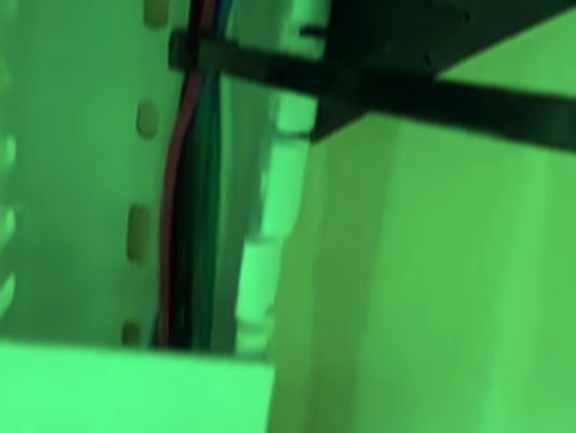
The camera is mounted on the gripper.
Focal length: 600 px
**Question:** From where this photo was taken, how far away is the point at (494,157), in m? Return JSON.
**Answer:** {"answer_m": 0.148}

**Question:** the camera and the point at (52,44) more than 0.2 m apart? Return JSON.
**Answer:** {"answer": false}

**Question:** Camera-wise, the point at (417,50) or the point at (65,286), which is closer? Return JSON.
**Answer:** {"answer": "point at (417,50)"}

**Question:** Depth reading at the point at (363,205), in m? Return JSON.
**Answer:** {"answer_m": 0.145}

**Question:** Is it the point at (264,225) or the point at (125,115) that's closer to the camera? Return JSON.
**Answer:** {"answer": "point at (264,225)"}

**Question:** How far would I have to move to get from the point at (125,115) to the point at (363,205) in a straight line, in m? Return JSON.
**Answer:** {"answer_m": 0.059}

